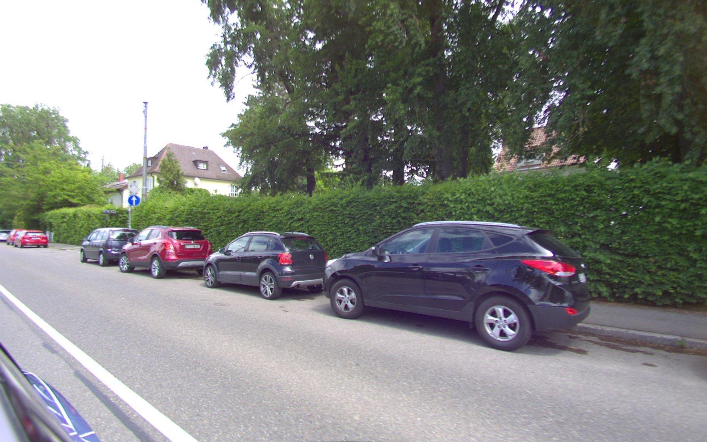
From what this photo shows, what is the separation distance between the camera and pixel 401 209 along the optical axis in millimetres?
10129

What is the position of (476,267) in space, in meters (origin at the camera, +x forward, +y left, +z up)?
(5.01, -1.76, -0.63)

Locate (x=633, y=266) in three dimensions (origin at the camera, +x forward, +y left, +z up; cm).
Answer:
(695, -541, -86)

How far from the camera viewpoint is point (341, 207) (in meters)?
11.6

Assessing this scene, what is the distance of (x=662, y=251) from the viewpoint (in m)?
6.57

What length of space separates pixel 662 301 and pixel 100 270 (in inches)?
679

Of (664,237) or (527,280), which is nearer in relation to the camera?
(527,280)

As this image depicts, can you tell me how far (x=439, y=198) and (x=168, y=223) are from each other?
15.2m

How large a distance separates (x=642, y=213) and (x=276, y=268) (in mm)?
7155

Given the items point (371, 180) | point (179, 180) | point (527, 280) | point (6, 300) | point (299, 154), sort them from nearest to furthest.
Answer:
point (527, 280) < point (6, 300) < point (371, 180) < point (299, 154) < point (179, 180)

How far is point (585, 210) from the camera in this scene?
7345mm

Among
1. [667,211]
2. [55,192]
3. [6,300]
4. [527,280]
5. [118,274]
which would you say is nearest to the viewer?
[527,280]

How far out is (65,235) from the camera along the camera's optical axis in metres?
35.1

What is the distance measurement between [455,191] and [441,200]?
425mm

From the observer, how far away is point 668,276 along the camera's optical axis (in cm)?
657

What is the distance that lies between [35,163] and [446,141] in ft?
191

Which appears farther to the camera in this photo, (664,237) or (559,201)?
(559,201)

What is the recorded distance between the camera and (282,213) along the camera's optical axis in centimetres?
1348

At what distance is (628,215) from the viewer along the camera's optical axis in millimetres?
6931

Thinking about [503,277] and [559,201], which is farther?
[559,201]

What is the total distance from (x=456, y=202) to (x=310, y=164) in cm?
1531

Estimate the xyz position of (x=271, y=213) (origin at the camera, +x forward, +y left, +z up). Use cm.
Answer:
(1392, 290, 22)

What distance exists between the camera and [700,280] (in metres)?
6.31
